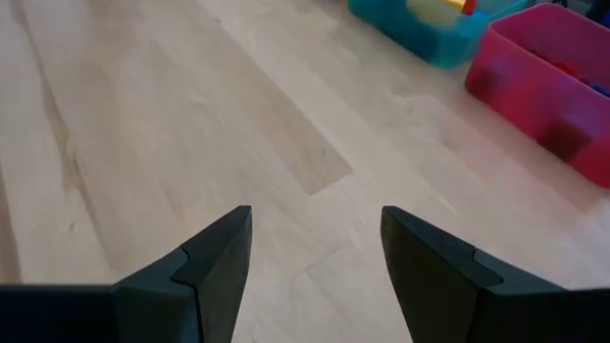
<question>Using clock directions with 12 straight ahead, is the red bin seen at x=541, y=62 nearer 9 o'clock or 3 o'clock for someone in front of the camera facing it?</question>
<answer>9 o'clock</answer>
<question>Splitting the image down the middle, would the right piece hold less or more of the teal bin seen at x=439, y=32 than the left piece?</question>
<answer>More</answer>
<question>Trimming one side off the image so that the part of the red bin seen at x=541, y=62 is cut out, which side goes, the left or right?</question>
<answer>Right</answer>
